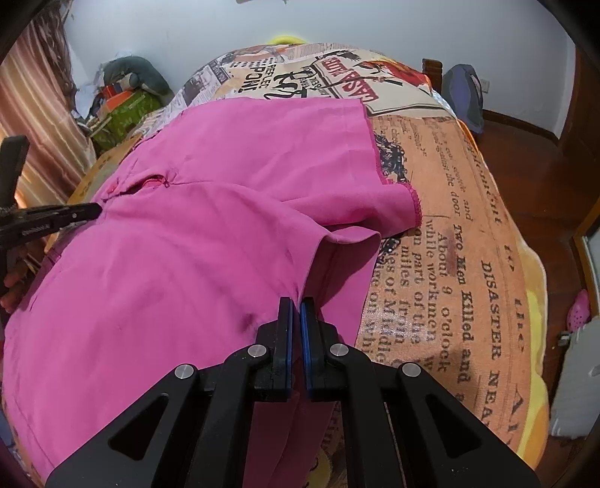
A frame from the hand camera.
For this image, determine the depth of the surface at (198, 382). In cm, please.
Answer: 6.4
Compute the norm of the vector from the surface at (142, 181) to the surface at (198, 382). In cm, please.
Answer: 20.0
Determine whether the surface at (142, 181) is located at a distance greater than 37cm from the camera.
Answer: No
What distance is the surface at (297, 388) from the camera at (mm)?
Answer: 96
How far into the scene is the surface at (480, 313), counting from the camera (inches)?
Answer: 3.8
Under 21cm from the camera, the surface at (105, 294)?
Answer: Yes
